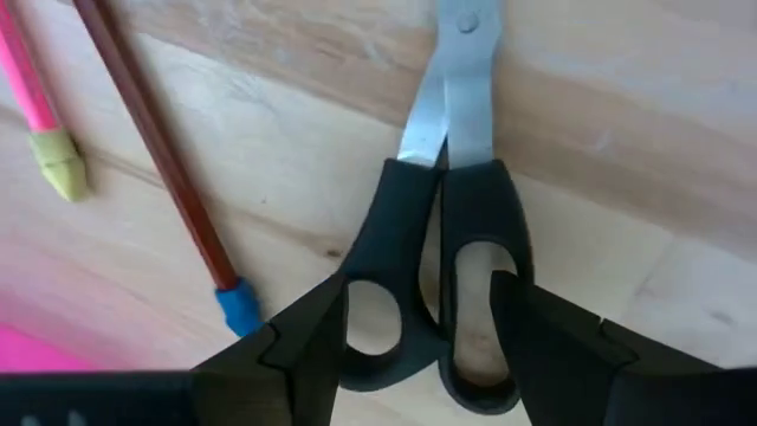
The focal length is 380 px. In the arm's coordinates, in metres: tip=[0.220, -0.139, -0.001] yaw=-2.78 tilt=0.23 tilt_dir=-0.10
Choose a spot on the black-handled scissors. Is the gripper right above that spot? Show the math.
Black-handled scissors: pixel (444, 237)
Going straight down, the gripper lands at: (417, 283)
Gap right in the picture ≈ 0.007 m
Gap up in the picture ≈ 0.015 m
Picture right, in the arm's axes = (cos(yaw), sin(yaw)) = (cos(-2.78), sin(-2.78)) = (-0.935, -0.354)
Picture up, in the arm's axes = (-sin(yaw), cos(yaw)) = (0.354, -0.935)
Move = gap right · picture right + gap up · picture up = 0.007 · (-0.935, -0.354) + 0.015 · (0.354, -0.935) = (-0.001, -0.017) m
New position = tip + move = (0.220, -0.139) + (-0.001, -0.017) = (0.219, -0.156) m
Distance to move = √((-0.001)² + (-0.017)²) = 0.017 m
Lined up (within 0.02 m)? 0.017 < 0.02, so yes
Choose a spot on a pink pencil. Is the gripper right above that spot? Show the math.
Pink pencil: pixel (34, 107)
Going straight down, the gripper lands at: (417, 283)
Gap right in the picture ≈ -0.132 m
Gap up in the picture ≈ 0.051 m
Picture right, in the arm's axes = (cos(yaw), sin(yaw)) = (cos(-2.78), sin(-2.78)) = (-0.935, -0.354)
Picture up, in the arm's axes = (-sin(yaw), cos(yaw)) = (0.354, -0.935)
Move = gap right · picture right + gap up · picture up = -0.132 · (-0.935, -0.354) + 0.051 · (0.354, -0.935) = (0.141, -0.001) m
New position = tip + move = (0.220, -0.139) + (0.141, -0.001) = (0.361, -0.140) m
Distance to move = √(0.141² + (-0.001)²) = 0.141 m
Lined up (within 0.02 m)? 0.141 ≥ 0.02, so no
